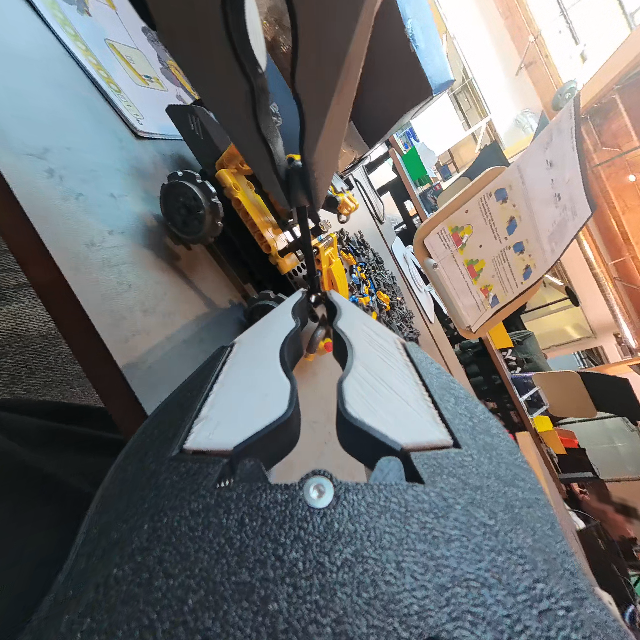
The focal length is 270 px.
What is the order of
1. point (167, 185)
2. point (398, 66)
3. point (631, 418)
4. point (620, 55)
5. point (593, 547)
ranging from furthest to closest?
point (620, 55) > point (631, 418) > point (593, 547) > point (398, 66) > point (167, 185)

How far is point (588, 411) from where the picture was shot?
1.640 m

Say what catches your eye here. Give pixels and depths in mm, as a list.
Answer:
- stand (454,315): 614 mm
- open instruction booklet (103,66): 169 mm

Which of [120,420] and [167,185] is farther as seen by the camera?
[167,185]

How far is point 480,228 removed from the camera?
548 mm

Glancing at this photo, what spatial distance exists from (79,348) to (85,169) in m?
0.092

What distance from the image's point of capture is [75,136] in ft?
0.460

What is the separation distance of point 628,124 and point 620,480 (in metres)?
5.951

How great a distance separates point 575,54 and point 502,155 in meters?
5.602

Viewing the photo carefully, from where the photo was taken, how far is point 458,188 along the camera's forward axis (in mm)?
1606

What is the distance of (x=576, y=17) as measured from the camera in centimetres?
422.3

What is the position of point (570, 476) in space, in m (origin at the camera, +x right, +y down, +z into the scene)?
(1.648, 1.033, 1.769)

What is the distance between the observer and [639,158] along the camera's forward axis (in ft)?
13.772

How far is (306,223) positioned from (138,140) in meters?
0.142

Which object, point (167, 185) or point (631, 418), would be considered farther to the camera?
point (631, 418)

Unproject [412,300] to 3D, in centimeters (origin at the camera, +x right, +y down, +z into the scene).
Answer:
(20.9, -4.3, 60.6)

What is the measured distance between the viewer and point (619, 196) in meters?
4.766

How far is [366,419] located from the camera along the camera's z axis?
0.230 ft
